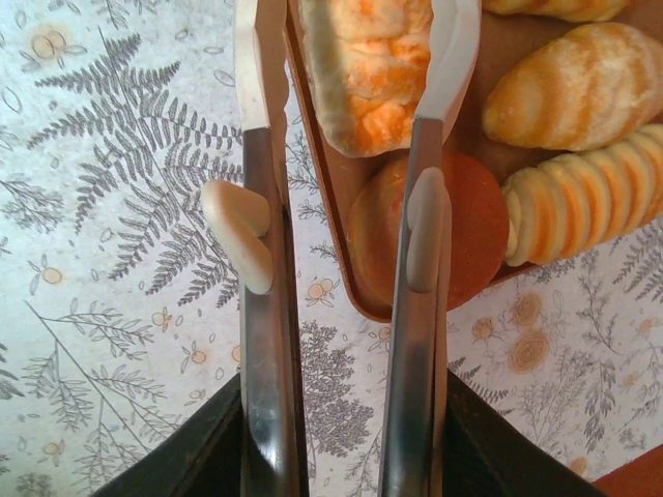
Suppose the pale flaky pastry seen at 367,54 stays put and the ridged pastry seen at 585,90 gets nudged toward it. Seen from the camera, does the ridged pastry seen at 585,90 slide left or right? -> left
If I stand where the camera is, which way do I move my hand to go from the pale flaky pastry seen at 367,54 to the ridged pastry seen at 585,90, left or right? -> right
